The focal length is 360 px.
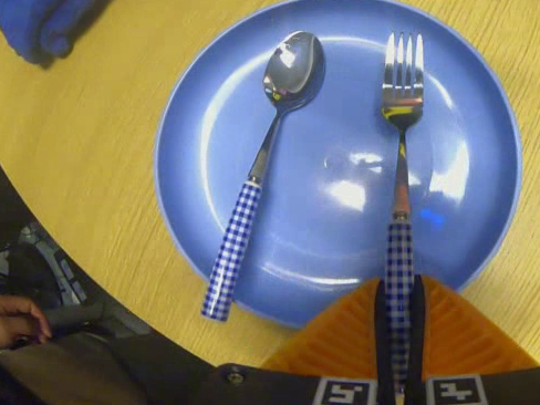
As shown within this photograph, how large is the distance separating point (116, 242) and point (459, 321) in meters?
0.238

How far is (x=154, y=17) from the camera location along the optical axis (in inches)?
10.13

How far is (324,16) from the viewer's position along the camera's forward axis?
0.635 ft

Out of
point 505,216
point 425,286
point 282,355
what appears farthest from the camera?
point 505,216

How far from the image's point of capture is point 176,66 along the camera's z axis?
246 mm

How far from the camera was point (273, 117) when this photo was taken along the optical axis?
212mm

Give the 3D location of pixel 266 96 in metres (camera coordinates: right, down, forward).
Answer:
(-0.005, -0.072, 0.214)

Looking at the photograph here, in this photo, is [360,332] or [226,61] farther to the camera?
[226,61]

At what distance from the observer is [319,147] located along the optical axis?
20.6cm

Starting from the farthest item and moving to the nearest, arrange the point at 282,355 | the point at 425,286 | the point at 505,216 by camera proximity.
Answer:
the point at 505,216 > the point at 425,286 > the point at 282,355

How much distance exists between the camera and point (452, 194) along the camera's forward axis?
0.181 metres

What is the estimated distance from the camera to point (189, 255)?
0.674 ft

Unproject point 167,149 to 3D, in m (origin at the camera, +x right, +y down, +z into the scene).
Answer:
(-0.064, -0.033, 0.214)

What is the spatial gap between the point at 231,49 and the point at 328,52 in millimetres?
61

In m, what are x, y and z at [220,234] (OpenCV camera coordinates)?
(-0.030, 0.022, 0.219)

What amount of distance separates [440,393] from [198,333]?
202 millimetres

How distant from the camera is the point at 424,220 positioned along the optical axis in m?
0.186

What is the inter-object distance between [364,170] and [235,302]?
11.3 cm

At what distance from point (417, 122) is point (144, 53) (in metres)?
0.217

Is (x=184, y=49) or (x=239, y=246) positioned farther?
(x=184, y=49)

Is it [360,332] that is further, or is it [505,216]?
[505,216]

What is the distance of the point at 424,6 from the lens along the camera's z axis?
19.1 centimetres

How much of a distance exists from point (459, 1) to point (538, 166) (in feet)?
0.463
